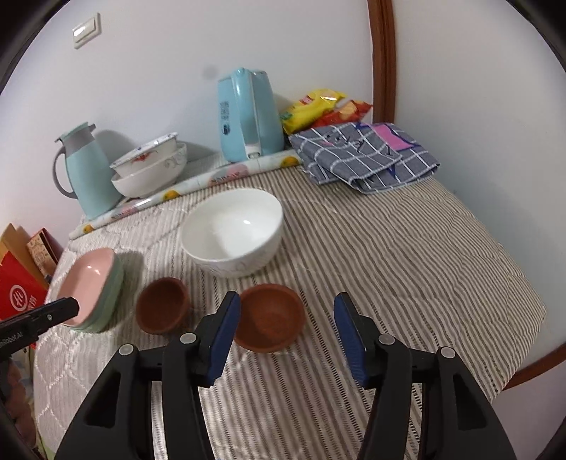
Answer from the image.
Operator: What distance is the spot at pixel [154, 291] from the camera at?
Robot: 21.8cm.
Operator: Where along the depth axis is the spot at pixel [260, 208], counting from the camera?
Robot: 27.2cm.
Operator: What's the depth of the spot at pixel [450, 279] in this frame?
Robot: 21.6cm.
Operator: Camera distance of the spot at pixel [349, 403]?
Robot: 14.6cm.
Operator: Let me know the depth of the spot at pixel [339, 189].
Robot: 36.5cm.
